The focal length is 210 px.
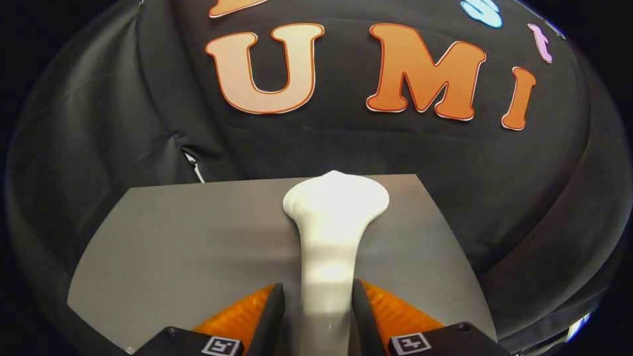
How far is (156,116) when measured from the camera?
593 mm

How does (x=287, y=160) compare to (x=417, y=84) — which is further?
(x=287, y=160)

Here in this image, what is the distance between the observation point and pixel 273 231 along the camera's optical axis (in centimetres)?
21.4

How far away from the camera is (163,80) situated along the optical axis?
20.55 inches

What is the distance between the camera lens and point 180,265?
0.559 ft

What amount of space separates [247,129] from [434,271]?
0.725 m

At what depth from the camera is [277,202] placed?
0.826 feet

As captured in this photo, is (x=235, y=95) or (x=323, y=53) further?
(x=235, y=95)

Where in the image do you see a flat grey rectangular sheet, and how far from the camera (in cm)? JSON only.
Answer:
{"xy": [180, 250], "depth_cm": 18.7}

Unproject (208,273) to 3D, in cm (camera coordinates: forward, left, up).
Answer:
(16.6, 10.5, -10.3)

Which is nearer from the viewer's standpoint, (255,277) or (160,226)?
(255,277)

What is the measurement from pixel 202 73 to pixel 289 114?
1.200 ft

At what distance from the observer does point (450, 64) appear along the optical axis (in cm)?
44.0

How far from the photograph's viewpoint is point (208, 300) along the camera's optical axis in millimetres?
140

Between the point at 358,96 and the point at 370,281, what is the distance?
22.58 inches

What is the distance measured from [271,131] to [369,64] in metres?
0.409

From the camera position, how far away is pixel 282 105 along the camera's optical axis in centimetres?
64.4

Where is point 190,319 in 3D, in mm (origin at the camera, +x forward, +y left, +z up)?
(119, 113, -138)

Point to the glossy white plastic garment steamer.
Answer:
[330,244]
